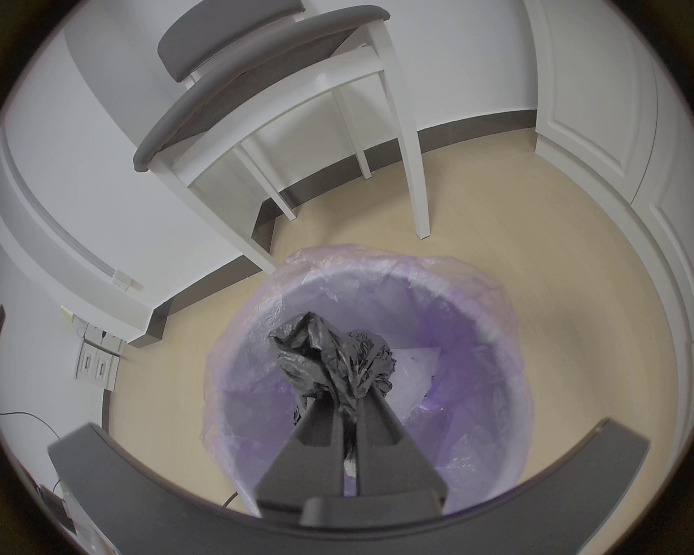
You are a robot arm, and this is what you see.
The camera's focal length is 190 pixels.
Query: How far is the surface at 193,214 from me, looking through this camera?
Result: 39.5 cm.
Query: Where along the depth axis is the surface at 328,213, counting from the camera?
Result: 61.9 cm.
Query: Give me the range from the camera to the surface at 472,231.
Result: 38.0 cm.
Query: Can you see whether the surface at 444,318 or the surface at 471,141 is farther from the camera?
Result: The surface at 471,141.
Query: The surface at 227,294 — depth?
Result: 61.7 cm.
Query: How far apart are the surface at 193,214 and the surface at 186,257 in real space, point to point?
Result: 18.3 cm.
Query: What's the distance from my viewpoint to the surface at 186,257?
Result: 49.5 cm.
